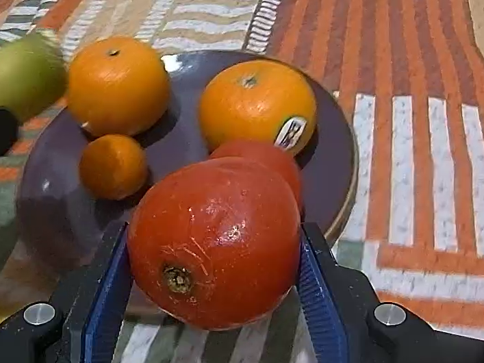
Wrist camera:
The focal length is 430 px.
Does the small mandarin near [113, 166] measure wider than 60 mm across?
no

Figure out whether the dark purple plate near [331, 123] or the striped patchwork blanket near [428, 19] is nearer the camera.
the dark purple plate

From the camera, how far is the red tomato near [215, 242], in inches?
3.7 in

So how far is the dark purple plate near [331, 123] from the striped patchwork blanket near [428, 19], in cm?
16.9 cm

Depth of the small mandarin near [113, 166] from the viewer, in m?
0.215 m

